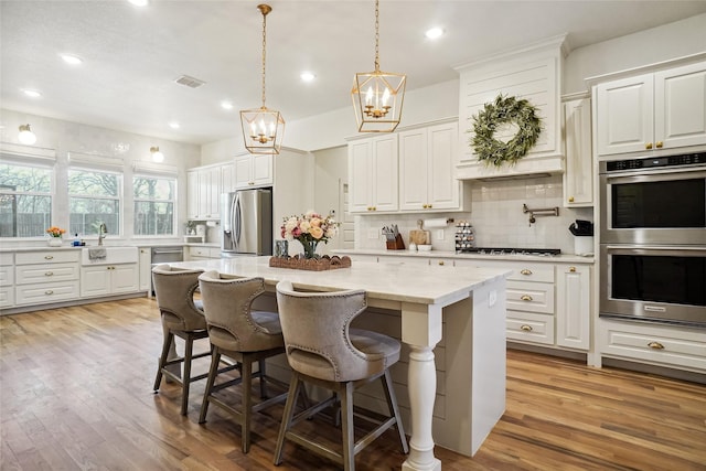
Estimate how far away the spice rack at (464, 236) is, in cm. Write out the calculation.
Edge pixels: (464, 221), (465, 251)
Physical span ~ 34.6 cm
Span in pixels = sqrt((465 - 464)**2 + (251 - 221)**2) = 30 px
Focal length ~ 380 px
Depth = focal length * physical span / span in pixels = 380 * 34.6 / 30 = 438.3 cm
